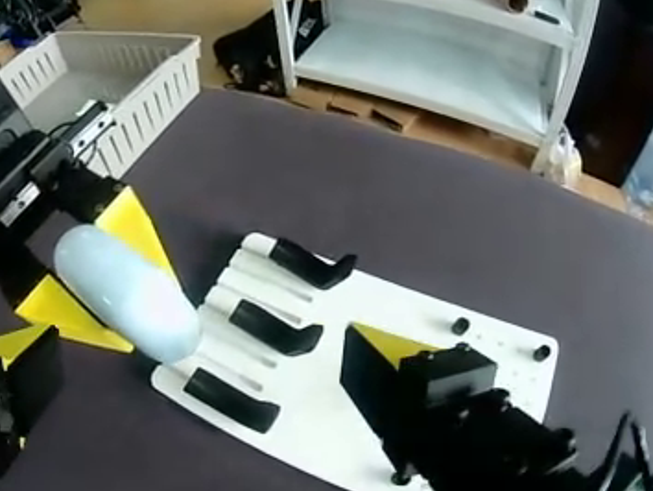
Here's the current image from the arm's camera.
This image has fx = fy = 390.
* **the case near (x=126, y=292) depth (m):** 0.1
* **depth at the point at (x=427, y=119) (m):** 1.6
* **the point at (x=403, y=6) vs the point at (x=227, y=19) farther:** point at (x=227, y=19)
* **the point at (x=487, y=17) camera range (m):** 1.0
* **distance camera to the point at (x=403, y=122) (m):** 1.5
